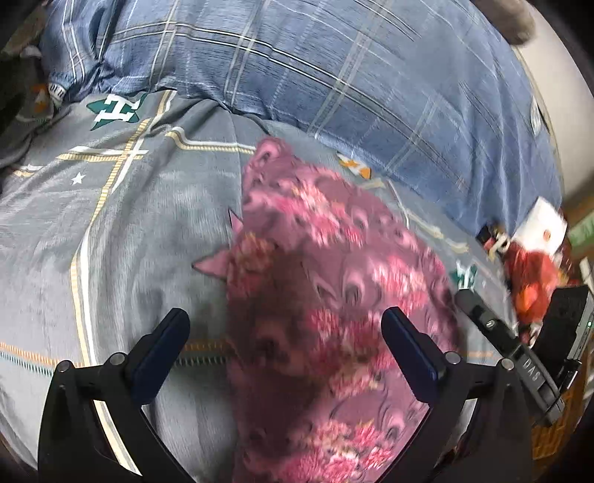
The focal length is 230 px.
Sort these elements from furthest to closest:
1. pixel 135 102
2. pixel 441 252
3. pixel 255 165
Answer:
pixel 441 252 → pixel 135 102 → pixel 255 165

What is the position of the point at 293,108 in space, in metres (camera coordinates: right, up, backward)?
(0.008, 0.198, -0.291)

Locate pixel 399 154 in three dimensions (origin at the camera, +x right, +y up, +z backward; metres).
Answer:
(0.193, 0.157, -0.342)

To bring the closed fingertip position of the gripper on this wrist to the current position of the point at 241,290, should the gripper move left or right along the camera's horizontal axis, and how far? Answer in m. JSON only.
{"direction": "left", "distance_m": 0.029}

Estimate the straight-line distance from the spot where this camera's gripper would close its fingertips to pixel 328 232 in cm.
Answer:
6.0

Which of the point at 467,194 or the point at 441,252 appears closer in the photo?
the point at 441,252

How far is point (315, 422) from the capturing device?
10.3cm

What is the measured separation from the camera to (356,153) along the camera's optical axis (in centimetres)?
35.3

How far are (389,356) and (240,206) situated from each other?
0.17m

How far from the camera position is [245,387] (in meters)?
0.10

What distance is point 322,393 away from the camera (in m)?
0.11

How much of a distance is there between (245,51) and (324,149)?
0.18m

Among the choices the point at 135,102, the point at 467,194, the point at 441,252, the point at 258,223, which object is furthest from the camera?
the point at 467,194

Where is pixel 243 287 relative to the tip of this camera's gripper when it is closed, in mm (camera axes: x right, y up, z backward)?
(-27, 9, -5)

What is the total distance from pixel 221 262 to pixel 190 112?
7.65 inches

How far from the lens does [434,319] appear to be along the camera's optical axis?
0.594ft

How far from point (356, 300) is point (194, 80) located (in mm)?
332

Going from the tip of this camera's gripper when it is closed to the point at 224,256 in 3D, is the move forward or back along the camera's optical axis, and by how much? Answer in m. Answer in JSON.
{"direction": "forward", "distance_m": 0.037}

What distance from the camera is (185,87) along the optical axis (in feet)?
0.79

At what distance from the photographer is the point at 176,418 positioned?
10.6cm

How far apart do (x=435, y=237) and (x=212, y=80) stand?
419 mm

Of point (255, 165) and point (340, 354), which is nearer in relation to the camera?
point (340, 354)

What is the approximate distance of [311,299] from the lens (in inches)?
5.25

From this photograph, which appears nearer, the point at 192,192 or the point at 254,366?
the point at 254,366

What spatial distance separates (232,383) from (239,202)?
14.8cm

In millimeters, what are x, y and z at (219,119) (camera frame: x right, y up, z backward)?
(-90, 163, -258)

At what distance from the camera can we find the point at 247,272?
13.8cm
